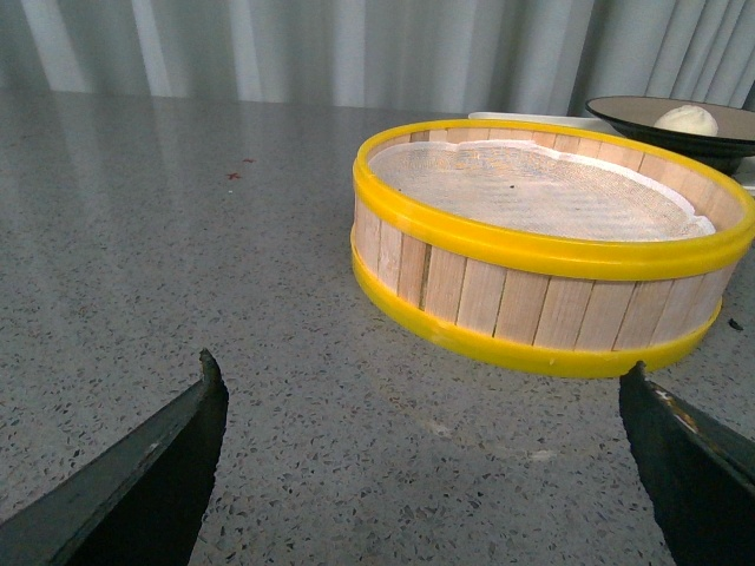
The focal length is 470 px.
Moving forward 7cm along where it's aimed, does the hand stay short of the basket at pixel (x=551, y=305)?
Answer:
Yep.
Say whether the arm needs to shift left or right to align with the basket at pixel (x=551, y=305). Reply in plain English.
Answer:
Measured against the claw, the basket at pixel (x=551, y=305) lies right.
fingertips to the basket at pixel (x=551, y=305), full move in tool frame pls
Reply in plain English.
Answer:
The TCP reaches the basket at pixel (x=551, y=305) after a tool-frame translation of 6.6cm to the right, 3.6cm down and 9.2cm forward.
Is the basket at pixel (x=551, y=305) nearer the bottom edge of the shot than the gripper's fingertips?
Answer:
Nope.
